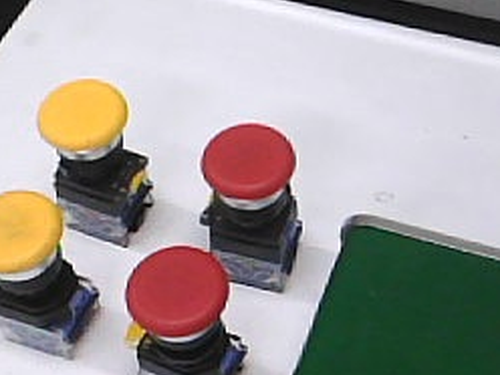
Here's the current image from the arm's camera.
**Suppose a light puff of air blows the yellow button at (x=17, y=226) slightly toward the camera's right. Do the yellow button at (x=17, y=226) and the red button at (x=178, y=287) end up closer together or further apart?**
Closer together.

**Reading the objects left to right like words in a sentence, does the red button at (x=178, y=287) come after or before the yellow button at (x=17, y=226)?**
After.

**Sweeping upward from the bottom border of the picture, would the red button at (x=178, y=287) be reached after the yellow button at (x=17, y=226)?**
No.

